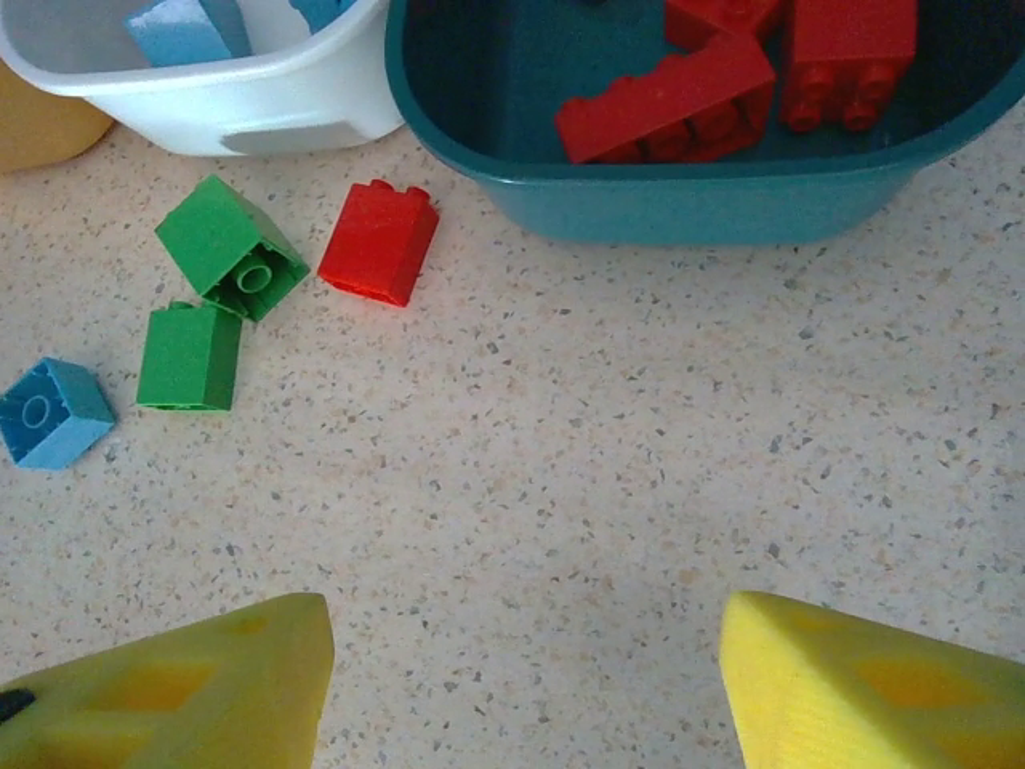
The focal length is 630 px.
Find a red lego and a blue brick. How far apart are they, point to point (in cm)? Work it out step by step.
Red lego: at (386, 228), depth ≈ 22.5 cm
Blue brick: at (55, 412), depth ≈ 24.1 cm
Difference in the image plane ≈ 14.9 cm
Depth difference = 24.1 − 22.5 = 1.6 cm
Straight-line distance = √(difference in the image plane² + depth difference²) = √(14.9² + 1.6²) = 15.0 cm
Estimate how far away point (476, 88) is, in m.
0.222
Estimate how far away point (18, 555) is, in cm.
25.7
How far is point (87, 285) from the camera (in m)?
0.278
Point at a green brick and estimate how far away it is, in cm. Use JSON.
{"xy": [226, 244], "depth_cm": 22.3}
